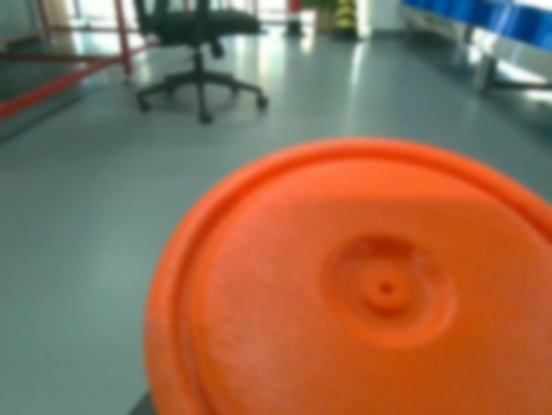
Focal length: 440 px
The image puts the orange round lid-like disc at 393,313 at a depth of 7.0 centimetres.
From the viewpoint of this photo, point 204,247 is 7.6 centimetres away.
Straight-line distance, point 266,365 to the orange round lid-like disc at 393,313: 2.2 centimetres.
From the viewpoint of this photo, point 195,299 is 7.3 centimetres away.
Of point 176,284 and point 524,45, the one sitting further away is point 524,45.
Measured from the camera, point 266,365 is 6.7 centimetres away.
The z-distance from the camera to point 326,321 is 7.0 centimetres.
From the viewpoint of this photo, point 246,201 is 7.9 centimetres away.
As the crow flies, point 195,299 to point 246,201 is 1.9 centimetres.
